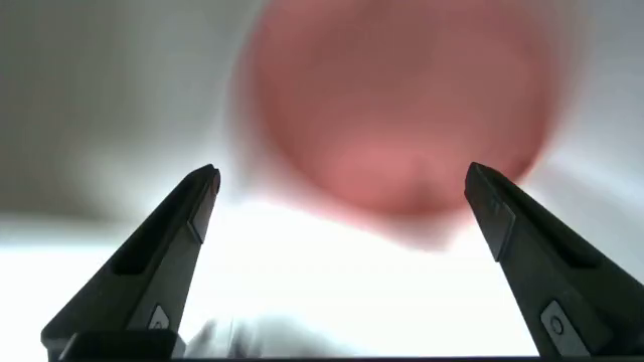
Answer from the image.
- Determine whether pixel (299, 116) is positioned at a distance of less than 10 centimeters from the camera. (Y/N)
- N
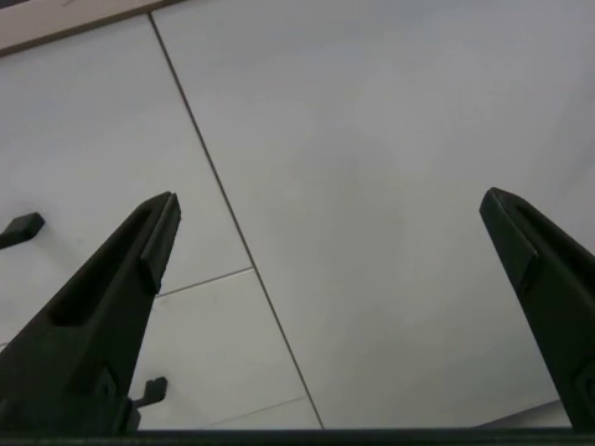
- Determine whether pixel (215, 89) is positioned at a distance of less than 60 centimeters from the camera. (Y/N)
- Y
